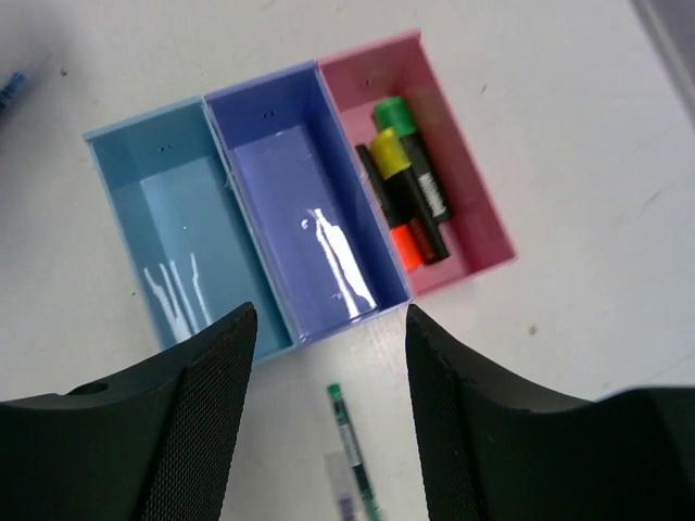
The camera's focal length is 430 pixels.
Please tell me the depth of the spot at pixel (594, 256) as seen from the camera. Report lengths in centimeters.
Looks like 34.7 cm.
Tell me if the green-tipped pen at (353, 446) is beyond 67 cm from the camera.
no
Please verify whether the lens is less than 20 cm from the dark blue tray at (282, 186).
no
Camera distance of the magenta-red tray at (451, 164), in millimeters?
I'd estimate 306 mm.
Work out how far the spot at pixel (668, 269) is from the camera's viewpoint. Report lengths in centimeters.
35.1 cm or so.
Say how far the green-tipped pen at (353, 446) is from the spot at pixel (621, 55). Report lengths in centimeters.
~40.5 cm
